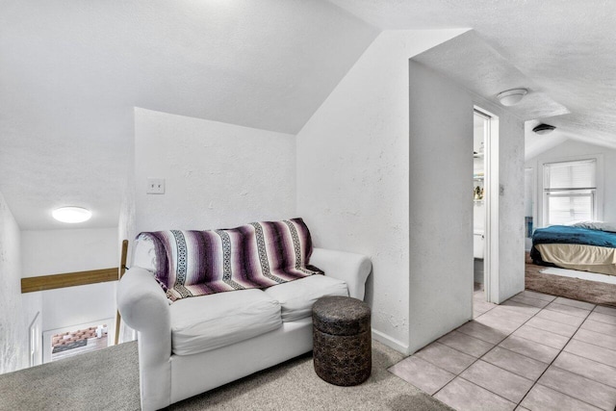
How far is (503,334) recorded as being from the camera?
2.20 metres

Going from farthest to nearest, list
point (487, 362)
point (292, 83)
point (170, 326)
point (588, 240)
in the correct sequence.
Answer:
point (588, 240) > point (292, 83) > point (487, 362) > point (170, 326)

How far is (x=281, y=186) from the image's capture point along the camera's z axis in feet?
9.30

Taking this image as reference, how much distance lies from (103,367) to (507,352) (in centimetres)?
264

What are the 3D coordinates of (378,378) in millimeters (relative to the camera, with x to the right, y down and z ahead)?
(410, 1004, 1647)

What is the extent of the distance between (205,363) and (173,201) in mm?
1263

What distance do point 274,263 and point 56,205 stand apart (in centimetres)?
225

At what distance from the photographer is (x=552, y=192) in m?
5.62

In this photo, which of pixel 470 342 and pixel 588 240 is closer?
pixel 470 342

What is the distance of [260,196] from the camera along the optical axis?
269 cm

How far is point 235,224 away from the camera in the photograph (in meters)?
2.56

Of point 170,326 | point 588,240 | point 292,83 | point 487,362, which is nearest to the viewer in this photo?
point 170,326

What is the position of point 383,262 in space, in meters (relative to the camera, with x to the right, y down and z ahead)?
(0.55, 0.41, 2.06)

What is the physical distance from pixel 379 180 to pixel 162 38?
1.67 metres

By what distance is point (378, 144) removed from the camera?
2.08 m

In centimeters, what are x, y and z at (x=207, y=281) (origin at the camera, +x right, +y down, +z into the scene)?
(-72, 55, 204)

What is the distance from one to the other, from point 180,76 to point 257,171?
1.00 m

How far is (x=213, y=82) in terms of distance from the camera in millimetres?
2094

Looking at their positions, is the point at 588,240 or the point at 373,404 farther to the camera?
the point at 588,240

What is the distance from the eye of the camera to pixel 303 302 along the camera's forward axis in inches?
70.9

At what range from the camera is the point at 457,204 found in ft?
7.47

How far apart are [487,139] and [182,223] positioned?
9.83 ft

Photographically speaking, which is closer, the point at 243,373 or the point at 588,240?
the point at 243,373
